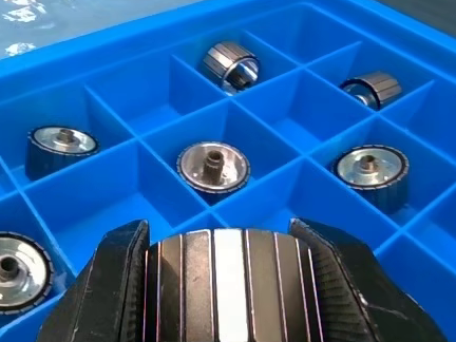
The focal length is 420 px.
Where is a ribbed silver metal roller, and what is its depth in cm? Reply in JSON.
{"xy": [232, 302], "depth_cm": 7.3}
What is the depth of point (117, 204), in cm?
19.5
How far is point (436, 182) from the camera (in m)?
0.19
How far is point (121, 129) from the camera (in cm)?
19.4
